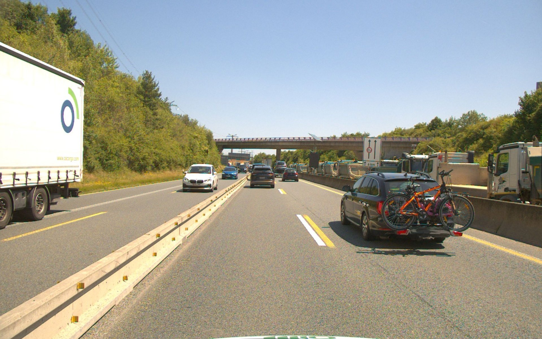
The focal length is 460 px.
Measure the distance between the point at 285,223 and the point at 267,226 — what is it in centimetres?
77

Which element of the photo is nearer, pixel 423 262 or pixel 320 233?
pixel 423 262

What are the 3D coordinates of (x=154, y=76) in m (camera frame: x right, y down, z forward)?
(-17.66, -12.58, 66.51)

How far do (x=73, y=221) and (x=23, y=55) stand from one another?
13.7ft

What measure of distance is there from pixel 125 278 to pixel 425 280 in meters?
3.98

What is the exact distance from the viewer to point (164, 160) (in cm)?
5539

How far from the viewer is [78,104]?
14.3 meters

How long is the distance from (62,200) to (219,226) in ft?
16.8

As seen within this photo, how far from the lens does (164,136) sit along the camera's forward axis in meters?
67.2

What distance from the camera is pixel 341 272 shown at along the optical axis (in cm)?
668

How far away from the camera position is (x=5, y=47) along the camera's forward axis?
10237 mm

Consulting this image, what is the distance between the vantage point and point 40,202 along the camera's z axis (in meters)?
12.3

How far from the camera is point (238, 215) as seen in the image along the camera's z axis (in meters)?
14.7

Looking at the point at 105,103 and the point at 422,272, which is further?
the point at 105,103

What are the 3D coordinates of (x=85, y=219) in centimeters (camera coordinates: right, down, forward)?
(-525, 139, 1258)

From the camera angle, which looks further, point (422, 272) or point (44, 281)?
point (422, 272)

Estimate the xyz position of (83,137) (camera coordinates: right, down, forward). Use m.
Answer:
(-6.21, -0.90, 14.73)

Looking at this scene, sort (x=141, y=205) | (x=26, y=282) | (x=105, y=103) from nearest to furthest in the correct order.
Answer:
(x=26, y=282) < (x=141, y=205) < (x=105, y=103)

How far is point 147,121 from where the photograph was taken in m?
58.4

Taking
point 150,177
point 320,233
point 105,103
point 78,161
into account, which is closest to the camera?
point 320,233

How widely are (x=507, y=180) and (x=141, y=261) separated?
14495mm

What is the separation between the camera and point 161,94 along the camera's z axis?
221 feet

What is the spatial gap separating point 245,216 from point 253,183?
759 inches
